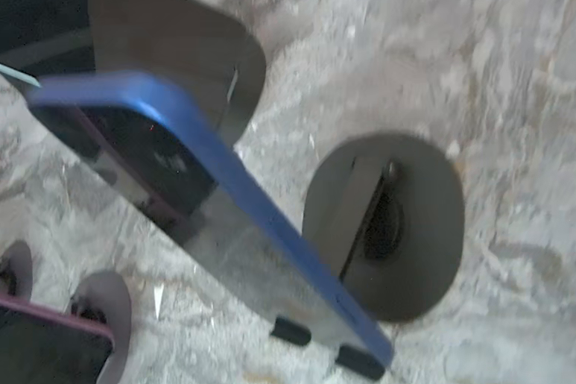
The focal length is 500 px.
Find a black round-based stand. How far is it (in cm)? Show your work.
Position in the image: (381, 225)
Endpoints: (335, 150), (450, 286)
Span in the image = sqrt((450 - 335)^2 + (286 - 150)^2) = 178 px
Physical span: about 8.2 cm
Depth = focal length * physical span / span in the image = 500 * 8.2 / 178 = 23.0 cm
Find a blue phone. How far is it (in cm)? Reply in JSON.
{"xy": [128, 120], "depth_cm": 11.5}
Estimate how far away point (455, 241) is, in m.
0.208
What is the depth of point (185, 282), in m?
0.312
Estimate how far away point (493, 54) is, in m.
0.215
